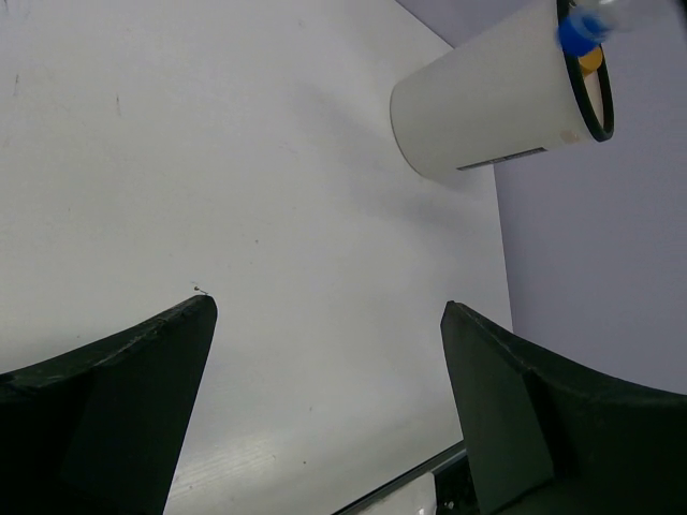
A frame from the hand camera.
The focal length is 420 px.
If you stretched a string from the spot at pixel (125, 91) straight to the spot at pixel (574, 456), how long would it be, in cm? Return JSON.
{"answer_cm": 37.8}

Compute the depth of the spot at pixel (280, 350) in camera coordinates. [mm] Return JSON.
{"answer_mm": 411}

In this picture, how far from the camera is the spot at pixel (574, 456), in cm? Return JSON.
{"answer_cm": 6.4}

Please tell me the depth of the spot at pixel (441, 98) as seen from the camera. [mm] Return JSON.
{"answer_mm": 535}

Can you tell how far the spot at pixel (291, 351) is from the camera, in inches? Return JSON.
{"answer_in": 16.5}

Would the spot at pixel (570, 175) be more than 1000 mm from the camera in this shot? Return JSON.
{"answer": false}

